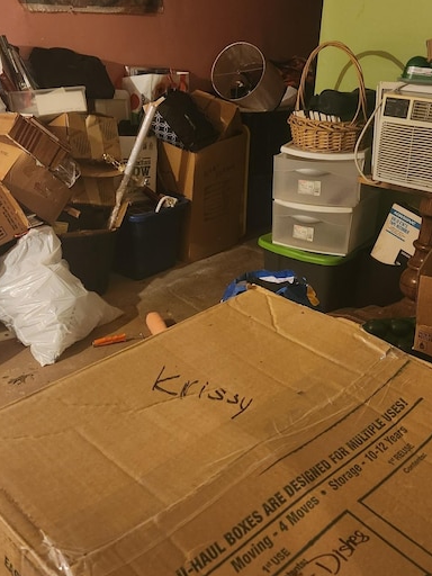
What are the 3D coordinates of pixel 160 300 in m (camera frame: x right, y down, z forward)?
(-0.30, 0.07, 3.29)

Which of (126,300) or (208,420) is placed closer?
(208,420)

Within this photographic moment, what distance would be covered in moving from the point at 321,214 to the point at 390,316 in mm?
582

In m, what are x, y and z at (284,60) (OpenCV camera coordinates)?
(0.52, -1.75, 4.62)

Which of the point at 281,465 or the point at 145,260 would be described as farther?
the point at 145,260

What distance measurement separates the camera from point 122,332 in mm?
2926

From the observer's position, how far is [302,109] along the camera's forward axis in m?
2.87

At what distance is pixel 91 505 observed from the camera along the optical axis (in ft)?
2.31

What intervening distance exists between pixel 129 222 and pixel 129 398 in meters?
2.58

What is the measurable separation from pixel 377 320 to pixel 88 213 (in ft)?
5.55

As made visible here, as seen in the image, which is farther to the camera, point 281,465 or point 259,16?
point 259,16

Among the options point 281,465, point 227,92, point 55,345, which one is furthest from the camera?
point 227,92

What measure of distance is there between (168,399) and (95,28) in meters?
3.21

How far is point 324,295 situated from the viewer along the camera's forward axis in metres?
3.00

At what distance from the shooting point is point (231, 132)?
3.77m

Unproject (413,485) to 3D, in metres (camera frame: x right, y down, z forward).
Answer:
(0.24, 0.24, 0.75)

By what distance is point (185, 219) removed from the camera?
3676 millimetres

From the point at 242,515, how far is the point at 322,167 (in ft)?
7.65

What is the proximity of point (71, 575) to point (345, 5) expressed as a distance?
121 inches

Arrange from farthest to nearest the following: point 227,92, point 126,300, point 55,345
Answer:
point 227,92, point 126,300, point 55,345

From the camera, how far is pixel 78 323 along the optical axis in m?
2.75

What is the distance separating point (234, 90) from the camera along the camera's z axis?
4.05 meters

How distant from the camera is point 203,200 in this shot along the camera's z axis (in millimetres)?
3671
